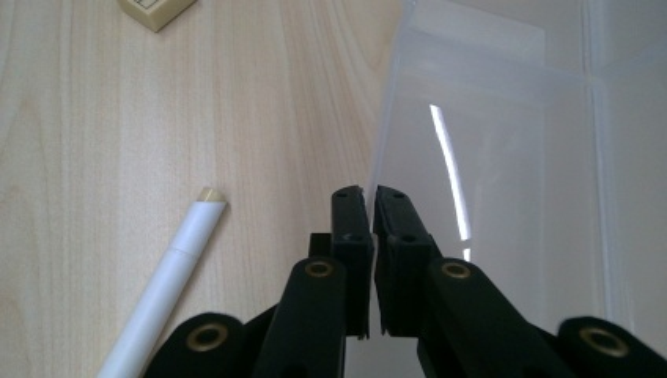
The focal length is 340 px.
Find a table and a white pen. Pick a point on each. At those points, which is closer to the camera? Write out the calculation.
Table: pixel (118, 142), depth ≈ 15.3 cm
White pen: pixel (169, 279), depth ≈ 13.1 cm
Depths: 13.1 < 15.3
Closer to the camera: white pen
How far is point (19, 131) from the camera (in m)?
0.147
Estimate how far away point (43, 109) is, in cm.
15.1
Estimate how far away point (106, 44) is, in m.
0.168
